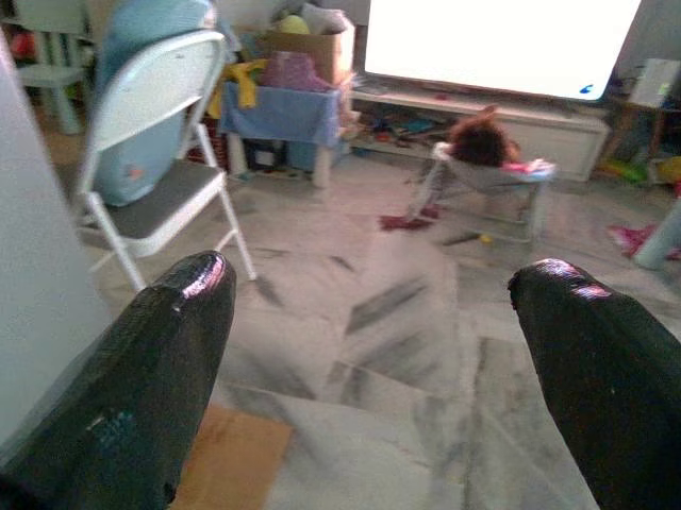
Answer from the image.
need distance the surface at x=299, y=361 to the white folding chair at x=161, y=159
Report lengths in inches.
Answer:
Approx. 22.9 inches
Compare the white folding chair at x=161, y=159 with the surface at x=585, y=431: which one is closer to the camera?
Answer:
The surface at x=585, y=431
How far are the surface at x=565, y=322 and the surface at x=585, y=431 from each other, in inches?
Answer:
Approx. 0.7 inches
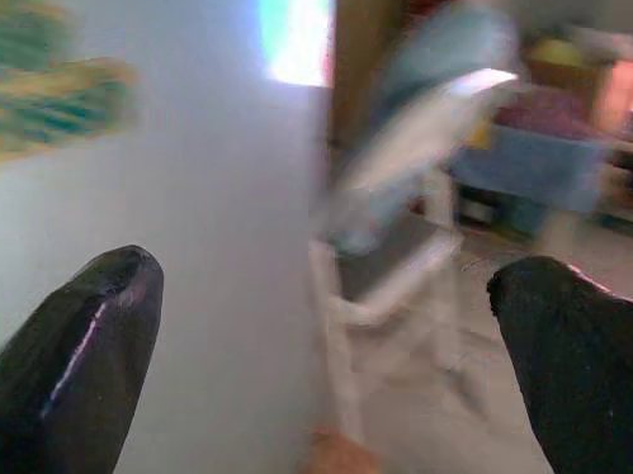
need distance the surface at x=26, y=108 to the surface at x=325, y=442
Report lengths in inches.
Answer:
Approx. 27.9 inches
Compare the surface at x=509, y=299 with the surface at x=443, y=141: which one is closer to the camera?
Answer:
The surface at x=509, y=299
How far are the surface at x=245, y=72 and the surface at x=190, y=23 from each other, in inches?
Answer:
Approx. 2.8 inches
